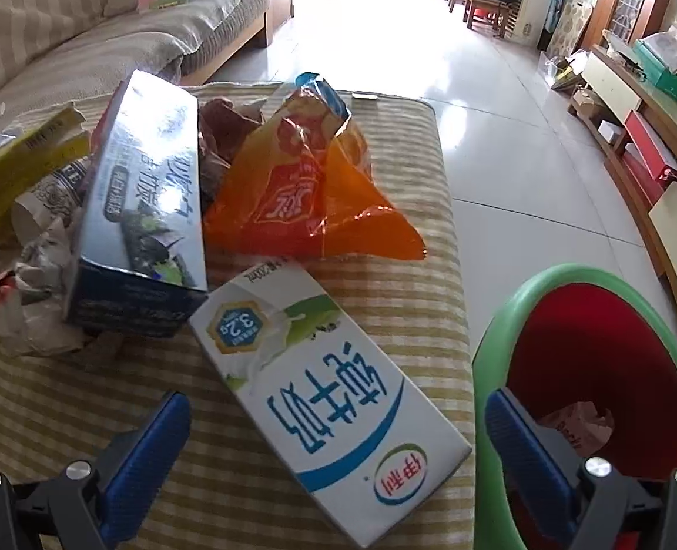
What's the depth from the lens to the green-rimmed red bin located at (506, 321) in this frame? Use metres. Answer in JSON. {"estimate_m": 0.192}
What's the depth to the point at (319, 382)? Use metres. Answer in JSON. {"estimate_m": 0.119}
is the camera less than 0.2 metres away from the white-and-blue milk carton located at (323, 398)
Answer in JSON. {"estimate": true}
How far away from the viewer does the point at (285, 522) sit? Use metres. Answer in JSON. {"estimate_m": 0.119}
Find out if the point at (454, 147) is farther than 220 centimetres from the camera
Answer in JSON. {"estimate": false}
